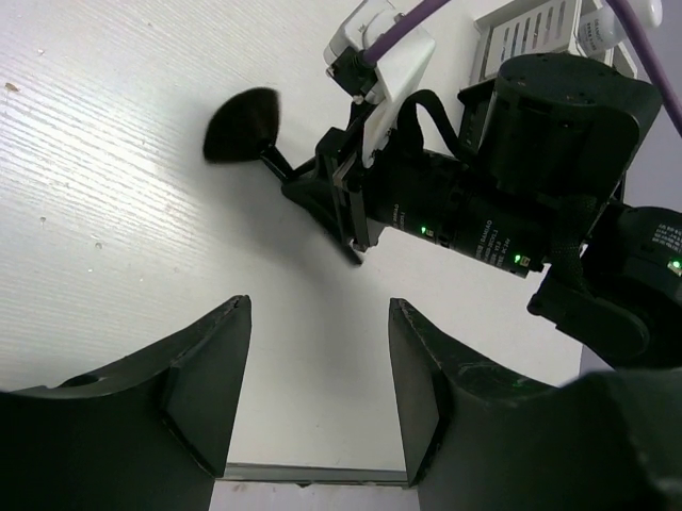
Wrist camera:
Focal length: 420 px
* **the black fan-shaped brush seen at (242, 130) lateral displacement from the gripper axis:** Left: 6.8 centimetres.
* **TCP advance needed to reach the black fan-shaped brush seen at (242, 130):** 20.8 centimetres.
